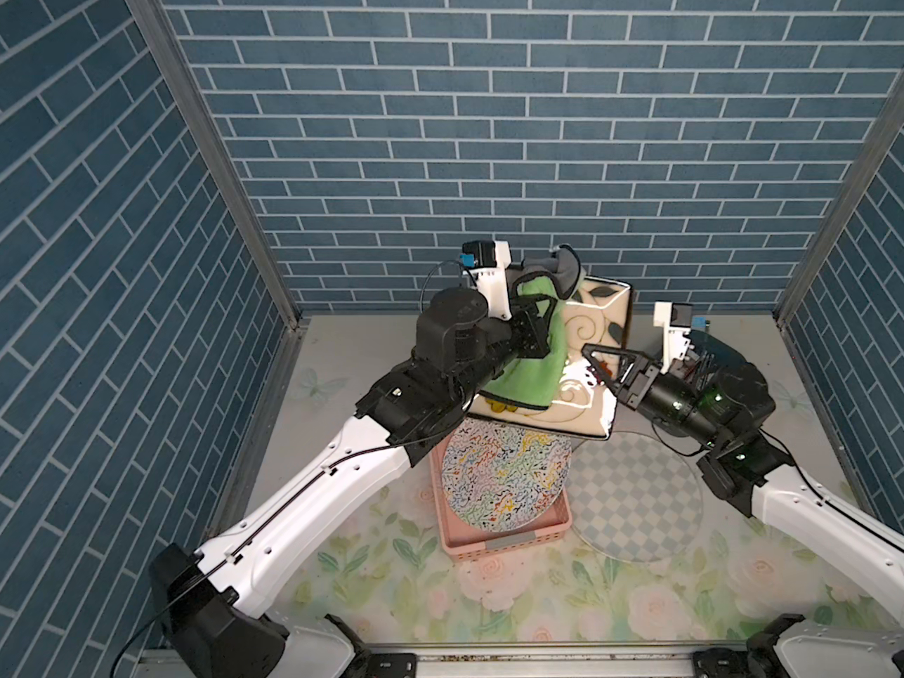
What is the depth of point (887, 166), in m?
0.934
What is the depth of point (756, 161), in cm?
97.4
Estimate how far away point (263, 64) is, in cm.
84.3
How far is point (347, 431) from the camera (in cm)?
48.3
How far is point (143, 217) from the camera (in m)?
0.780
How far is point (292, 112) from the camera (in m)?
0.900
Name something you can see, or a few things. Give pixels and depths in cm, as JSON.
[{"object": "pink perforated plastic basket", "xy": [457, 539], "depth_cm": 88.3}]
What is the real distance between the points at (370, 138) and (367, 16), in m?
0.195
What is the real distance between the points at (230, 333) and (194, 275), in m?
0.148
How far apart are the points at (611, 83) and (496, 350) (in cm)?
57.0
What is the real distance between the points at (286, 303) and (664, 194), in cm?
87.6
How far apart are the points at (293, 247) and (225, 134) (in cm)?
25.4
